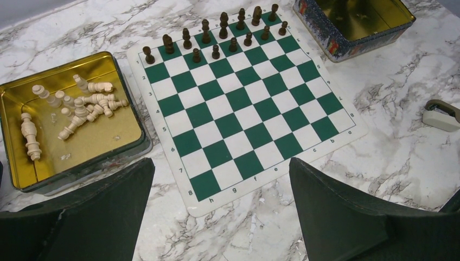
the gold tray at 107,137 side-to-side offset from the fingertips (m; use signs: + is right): -0.190
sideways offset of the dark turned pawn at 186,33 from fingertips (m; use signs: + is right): -0.072
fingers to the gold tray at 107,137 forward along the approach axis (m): 0.155
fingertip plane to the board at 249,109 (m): 0.213
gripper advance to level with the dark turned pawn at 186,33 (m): 0.324
